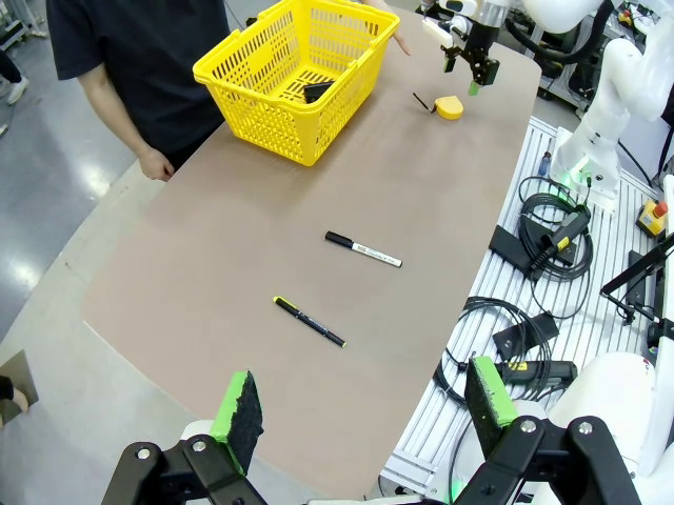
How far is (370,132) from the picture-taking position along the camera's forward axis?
0.759 meters

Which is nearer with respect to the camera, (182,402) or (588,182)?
(182,402)

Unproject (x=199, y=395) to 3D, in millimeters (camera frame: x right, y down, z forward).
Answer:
(-208, 211, 535)

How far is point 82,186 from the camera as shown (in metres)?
1.798

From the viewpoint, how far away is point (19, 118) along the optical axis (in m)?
2.126

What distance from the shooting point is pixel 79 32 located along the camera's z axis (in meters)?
0.549

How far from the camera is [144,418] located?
51.20 inches

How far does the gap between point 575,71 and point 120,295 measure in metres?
2.540

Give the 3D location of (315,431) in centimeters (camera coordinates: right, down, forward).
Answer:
(-2.9, 25.4, 51.5)

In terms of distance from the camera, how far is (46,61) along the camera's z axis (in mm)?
2465

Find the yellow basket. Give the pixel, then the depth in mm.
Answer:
(296, 74), 827 mm

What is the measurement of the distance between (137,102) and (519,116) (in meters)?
0.906

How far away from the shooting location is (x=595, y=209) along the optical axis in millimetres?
858

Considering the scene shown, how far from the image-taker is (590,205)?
33.96 inches

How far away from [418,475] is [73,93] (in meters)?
3.109

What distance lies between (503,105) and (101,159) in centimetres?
207.2

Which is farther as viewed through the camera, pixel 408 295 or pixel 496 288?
pixel 496 288

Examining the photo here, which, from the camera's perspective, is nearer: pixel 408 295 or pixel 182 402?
pixel 182 402
